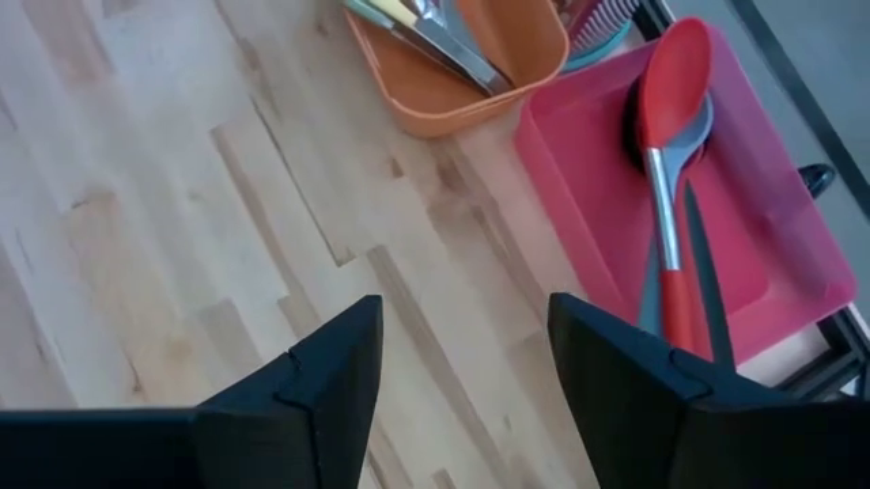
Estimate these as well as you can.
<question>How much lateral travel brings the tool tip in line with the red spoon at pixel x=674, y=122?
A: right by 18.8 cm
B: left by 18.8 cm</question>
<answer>A: right by 18.8 cm</answer>
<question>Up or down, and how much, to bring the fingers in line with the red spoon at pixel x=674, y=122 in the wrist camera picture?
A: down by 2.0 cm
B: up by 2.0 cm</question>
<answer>B: up by 2.0 cm</answer>
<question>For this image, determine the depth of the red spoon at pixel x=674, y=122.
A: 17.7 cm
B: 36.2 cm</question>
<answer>B: 36.2 cm</answer>
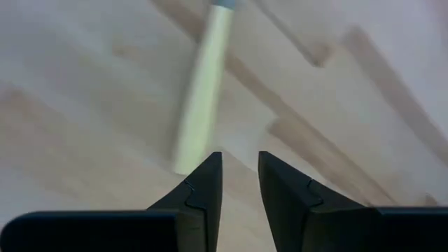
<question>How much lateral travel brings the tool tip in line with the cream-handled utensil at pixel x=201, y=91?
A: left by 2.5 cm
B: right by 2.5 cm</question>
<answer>A: left by 2.5 cm</answer>
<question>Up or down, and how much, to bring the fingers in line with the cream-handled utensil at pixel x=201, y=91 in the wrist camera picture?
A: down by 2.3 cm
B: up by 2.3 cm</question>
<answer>B: up by 2.3 cm</answer>
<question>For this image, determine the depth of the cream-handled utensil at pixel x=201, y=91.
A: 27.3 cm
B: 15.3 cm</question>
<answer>B: 15.3 cm</answer>
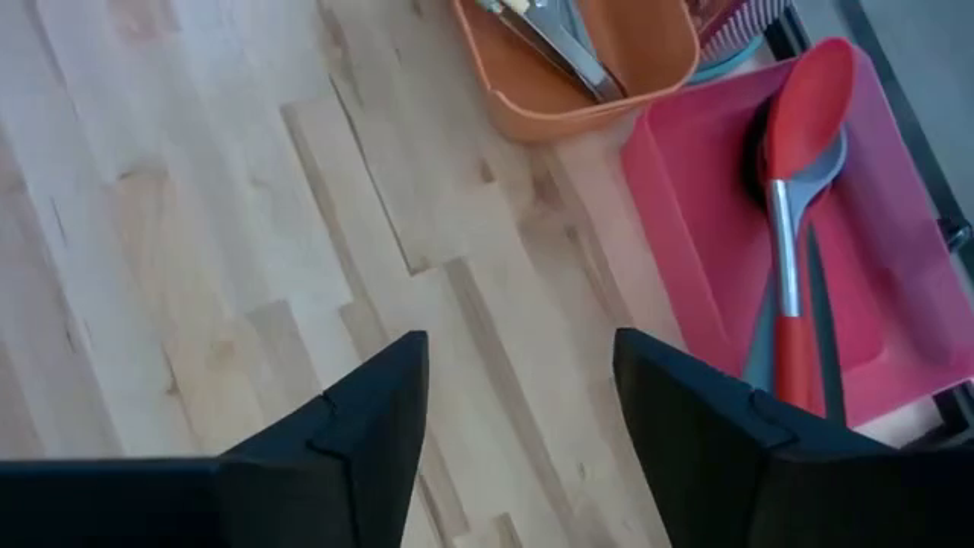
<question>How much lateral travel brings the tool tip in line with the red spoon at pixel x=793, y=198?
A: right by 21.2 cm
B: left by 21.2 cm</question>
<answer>A: right by 21.2 cm</answer>
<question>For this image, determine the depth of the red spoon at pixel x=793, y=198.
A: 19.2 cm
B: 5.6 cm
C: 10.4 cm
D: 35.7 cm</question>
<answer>D: 35.7 cm</answer>
